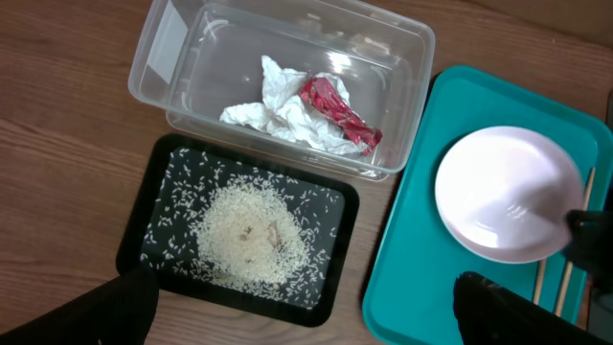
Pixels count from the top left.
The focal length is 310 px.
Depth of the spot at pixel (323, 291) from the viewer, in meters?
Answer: 0.423 m
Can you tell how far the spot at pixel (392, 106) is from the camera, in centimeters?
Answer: 44.6 cm
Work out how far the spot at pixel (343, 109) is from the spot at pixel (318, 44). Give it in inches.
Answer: 4.6 in
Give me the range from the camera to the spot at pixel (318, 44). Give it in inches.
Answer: 17.9 in
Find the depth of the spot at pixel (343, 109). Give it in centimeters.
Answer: 41.1 cm
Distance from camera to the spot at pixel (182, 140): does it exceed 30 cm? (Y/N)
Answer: Y
